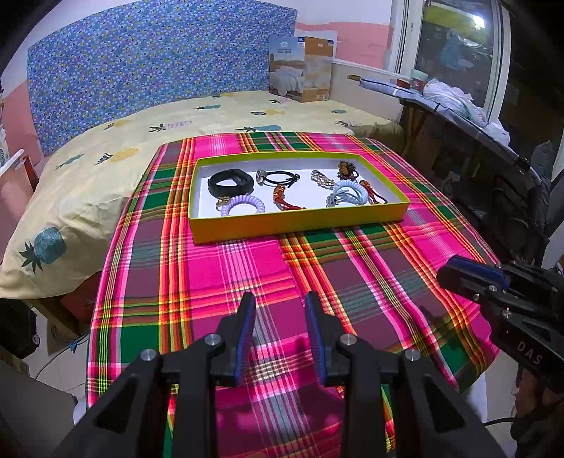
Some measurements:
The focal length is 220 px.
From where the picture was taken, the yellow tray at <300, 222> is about 9.0 in away.
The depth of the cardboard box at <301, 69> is 43.1 in.
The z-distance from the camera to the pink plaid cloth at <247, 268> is 8.0 in.
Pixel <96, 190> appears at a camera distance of 15.5 in.
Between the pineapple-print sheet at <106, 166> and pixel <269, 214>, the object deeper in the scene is the pineapple-print sheet at <106, 166>.
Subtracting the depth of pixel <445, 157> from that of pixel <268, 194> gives -28.3 in.
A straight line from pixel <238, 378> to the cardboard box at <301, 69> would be 62.3 in long.
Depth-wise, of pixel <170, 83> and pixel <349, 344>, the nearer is pixel <349, 344>.
